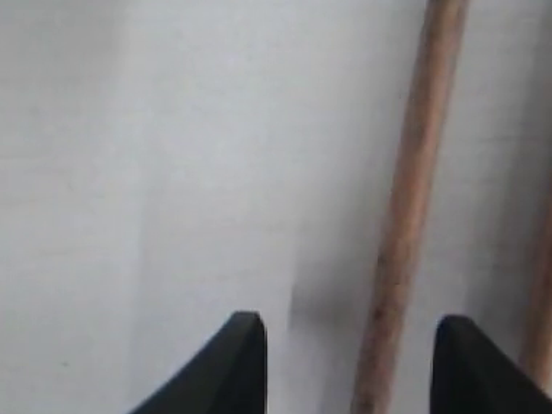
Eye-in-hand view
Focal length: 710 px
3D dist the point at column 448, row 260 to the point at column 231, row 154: 1.8 inches
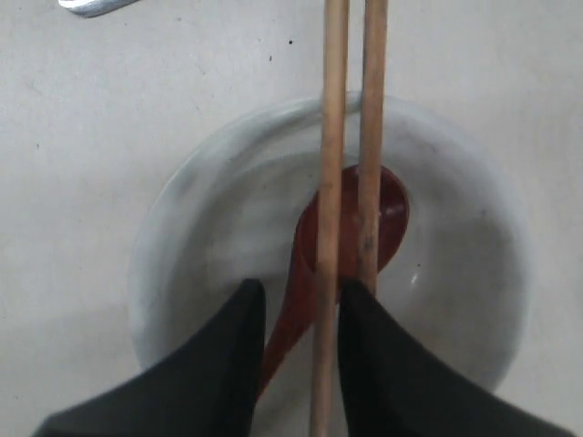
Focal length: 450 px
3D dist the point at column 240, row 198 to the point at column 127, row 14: 3.2 inches
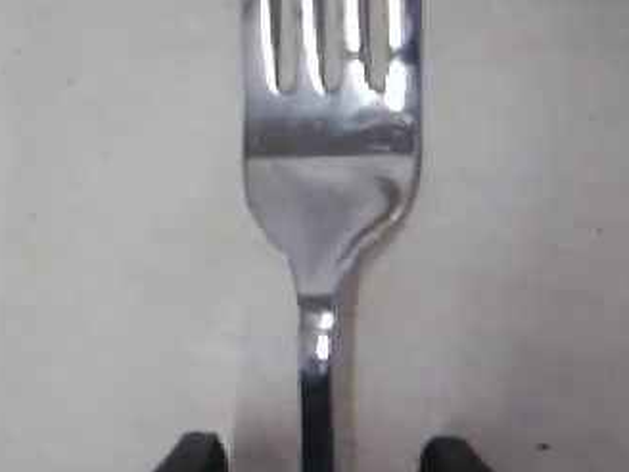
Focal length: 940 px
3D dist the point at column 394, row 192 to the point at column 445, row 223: 0.3 inches
